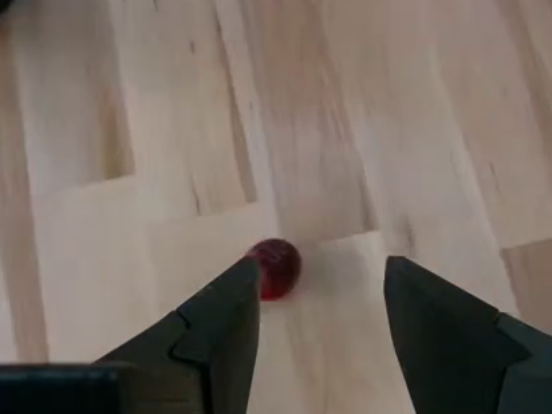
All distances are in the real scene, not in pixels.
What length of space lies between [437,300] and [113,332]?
0.435 ft

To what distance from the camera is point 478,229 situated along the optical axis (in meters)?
0.17

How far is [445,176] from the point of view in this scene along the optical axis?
17.5 centimetres

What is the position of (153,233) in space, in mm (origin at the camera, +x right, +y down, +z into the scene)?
(-49, 11, 176)

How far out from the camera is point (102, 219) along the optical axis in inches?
6.99

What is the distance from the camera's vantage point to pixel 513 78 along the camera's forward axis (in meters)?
0.18

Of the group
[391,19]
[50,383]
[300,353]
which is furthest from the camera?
[391,19]

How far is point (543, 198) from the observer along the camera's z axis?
171 mm

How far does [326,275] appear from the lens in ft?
0.56

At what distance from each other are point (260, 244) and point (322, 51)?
90 millimetres

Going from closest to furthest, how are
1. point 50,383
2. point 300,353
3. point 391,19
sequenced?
point 50,383, point 300,353, point 391,19

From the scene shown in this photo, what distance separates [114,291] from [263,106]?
0.10 meters

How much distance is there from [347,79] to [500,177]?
75 mm

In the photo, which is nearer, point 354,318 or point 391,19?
point 354,318

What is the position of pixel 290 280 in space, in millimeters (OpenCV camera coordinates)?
(5, 26, 154)

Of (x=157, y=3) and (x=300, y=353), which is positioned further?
(x=157, y=3)

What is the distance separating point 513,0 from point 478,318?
0.579ft

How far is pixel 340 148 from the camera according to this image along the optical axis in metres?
0.18

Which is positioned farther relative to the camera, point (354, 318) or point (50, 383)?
point (354, 318)

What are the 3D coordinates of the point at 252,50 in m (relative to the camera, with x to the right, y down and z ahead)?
(-0.010, -0.068, 0.189)

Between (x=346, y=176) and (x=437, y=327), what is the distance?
10.5 cm

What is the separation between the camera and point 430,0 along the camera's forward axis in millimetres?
190

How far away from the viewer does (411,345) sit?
8.8cm
